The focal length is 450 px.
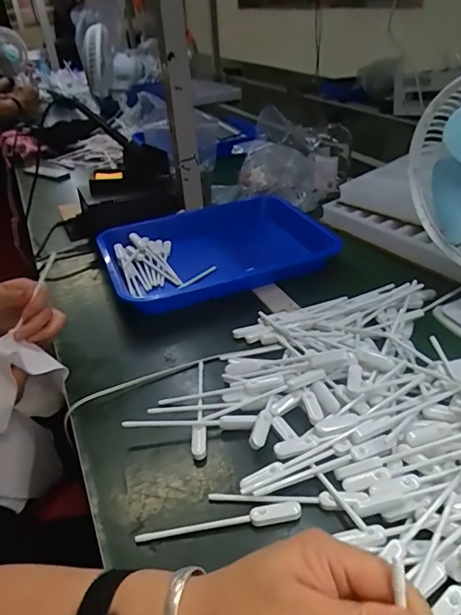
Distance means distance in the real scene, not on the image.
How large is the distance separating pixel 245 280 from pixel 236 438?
26.8cm

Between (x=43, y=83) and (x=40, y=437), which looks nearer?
(x=40, y=437)

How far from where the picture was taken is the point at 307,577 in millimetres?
217

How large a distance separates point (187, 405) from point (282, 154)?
0.589m

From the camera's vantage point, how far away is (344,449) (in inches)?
17.02

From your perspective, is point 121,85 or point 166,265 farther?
point 121,85

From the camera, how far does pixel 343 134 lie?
3.111 ft

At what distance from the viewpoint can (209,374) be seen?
54.8 centimetres

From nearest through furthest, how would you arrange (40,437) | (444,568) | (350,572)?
(350,572) → (444,568) → (40,437)

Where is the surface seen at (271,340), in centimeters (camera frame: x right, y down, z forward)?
(5.4, 4.3, 58.8)

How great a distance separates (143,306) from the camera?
2.099 feet

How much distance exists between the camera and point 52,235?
931 millimetres

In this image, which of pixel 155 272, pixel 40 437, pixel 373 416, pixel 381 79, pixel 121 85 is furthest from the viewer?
pixel 381 79

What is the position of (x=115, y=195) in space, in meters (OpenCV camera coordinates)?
(-0.219, -0.213, 0.863)

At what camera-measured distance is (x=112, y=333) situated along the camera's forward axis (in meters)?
0.662

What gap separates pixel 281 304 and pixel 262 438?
0.851 ft

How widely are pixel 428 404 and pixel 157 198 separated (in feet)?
2.152

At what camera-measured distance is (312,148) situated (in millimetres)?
943

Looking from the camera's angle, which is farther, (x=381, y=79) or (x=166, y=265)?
(x=381, y=79)

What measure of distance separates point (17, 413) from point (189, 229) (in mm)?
437

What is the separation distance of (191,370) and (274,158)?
523mm

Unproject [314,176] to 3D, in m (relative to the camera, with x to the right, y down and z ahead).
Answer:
(0.180, -0.279, 0.968)

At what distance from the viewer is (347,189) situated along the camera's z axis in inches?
35.12
